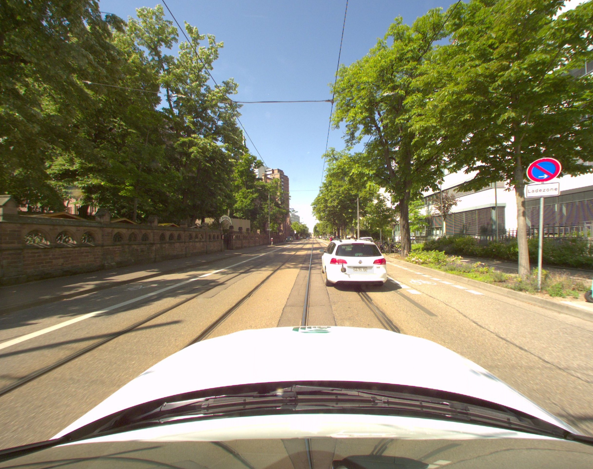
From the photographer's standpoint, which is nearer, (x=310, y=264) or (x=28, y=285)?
(x=28, y=285)

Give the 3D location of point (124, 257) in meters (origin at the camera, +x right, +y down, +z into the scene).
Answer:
(-8.84, 1.19, 12.67)

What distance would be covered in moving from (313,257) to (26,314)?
45.2 ft

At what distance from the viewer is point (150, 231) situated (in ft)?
48.4

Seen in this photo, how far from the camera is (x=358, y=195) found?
33244 mm

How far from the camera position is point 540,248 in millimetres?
10979

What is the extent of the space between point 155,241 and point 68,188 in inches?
452

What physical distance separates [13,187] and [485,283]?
67.6 feet

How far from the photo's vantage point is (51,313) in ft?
18.5

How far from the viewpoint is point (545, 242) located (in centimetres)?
1124

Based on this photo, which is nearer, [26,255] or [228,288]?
[228,288]

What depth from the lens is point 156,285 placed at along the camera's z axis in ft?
28.4

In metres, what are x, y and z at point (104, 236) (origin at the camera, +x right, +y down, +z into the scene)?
(-8.97, 0.12, 11.57)

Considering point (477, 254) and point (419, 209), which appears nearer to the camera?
point (477, 254)

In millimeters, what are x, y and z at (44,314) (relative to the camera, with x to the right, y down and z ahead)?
(-5637, 1765, 5596)

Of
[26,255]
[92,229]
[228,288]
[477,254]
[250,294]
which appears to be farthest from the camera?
[477,254]

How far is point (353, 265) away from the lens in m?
6.33

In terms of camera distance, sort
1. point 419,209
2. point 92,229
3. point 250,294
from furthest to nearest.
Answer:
point 419,209
point 92,229
point 250,294

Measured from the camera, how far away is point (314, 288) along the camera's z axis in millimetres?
7132

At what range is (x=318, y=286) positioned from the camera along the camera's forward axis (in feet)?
23.4

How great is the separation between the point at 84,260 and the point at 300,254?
46.1 feet

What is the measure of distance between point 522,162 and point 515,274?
3.51m

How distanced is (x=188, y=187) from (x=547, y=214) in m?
30.4
